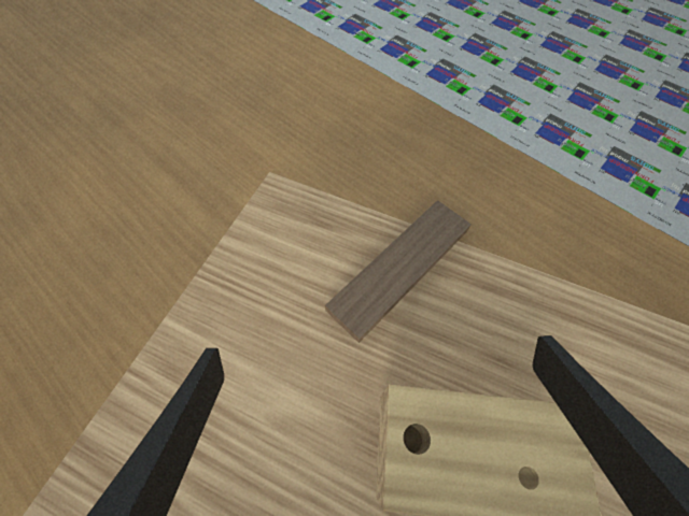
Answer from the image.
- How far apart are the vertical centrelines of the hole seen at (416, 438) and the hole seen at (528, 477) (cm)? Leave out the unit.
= 4.2
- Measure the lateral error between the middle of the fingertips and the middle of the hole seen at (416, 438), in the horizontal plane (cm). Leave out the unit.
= 3.0
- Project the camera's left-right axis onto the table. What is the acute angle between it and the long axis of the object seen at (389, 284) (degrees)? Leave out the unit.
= 45
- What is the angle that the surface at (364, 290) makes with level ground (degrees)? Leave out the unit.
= 0
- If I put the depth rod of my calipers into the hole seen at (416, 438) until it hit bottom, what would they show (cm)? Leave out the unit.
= 1.8
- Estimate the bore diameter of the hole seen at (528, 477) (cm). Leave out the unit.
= 0.7
